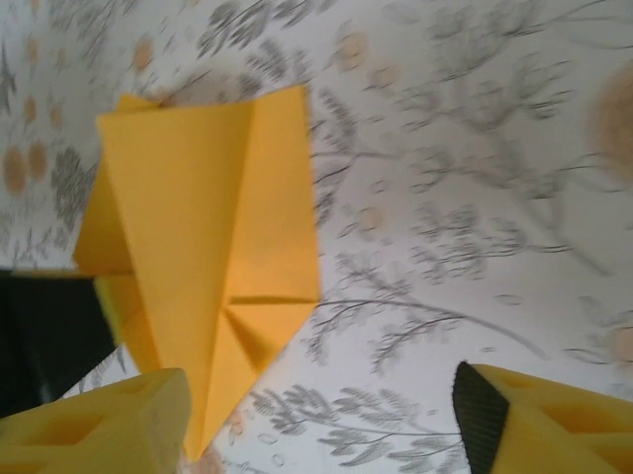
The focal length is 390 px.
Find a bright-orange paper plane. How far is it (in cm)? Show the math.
Pixel: (199, 227)
Opposite edges: (102, 280), (318, 268)
Span in the image = √((318 − 102)² + (280 − 268)²) = 216 px
Actual span ≈ 10.1 cm
Distance = focal length × actual span / span in the image = 390 × 10.1 / 216 = 18.2 cm
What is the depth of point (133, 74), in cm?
22.5
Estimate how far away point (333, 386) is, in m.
0.170
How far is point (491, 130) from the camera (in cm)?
13.0
